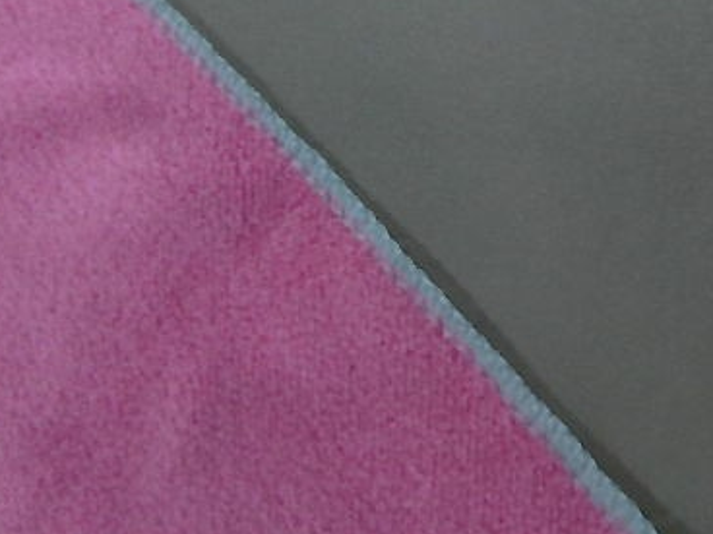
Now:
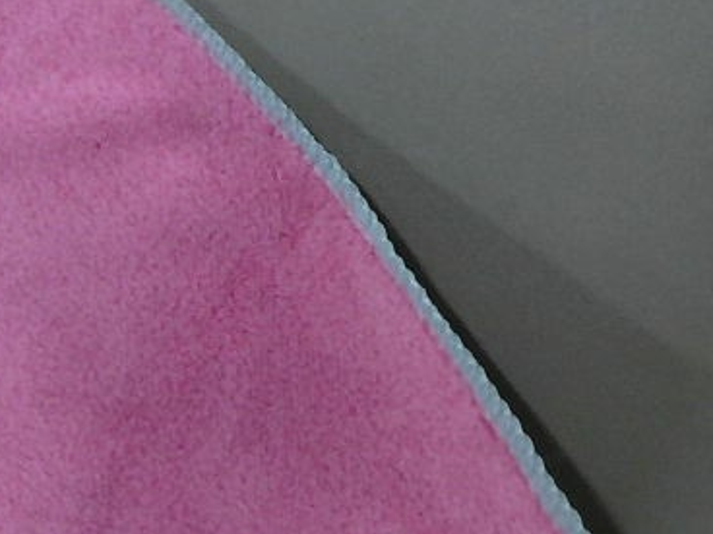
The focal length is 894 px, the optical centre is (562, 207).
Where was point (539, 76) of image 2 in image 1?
[656, 78]
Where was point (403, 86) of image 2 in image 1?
[490, 91]
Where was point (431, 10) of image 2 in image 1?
[523, 2]
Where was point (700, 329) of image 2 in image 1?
out of view
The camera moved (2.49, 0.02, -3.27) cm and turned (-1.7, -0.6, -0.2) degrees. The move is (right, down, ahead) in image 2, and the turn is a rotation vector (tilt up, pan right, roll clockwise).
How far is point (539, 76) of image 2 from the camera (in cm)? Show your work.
Same point in image 1: (656, 78)
Lens distortion: small
Corrected for the turn = (656, 78) rotated by (1.7, 0.6, 0.2) degrees = (666, 51)
Disparity in x = 666 − 539 = 127 px
Pixels from centre = 666 − 562 = 104 px
Depth = (focal length × move right − pixels from centre × move ahead) ÷ disparity = (894 × 2.49 − 104 × (-3.27)) ÷ 127 = (2226.06 − (-340.08)) ÷ 127 = 2566.14 ÷ 127 = 20.2 cm
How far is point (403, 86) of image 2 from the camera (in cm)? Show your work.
Same point in image 1: (490, 91)
Lens distortion: small
Corrected for the turn = (490, 91) rotated by (1.7, 0.6, 0.2) degrees = (500, 64)
Disparity in x = 500 − 403 = 97 px
Pixels from centre = 500 − 562 = -62 px
Depth = (focal length × move right − pixels from centre × move ahead) ÷ disparity = (894 × 2.49 − (-62) × (-3.27)) ÷ 97 = (2226.06 − 202.74) ÷ 97 = 2023.32 ÷ 97 = 20.9 cm
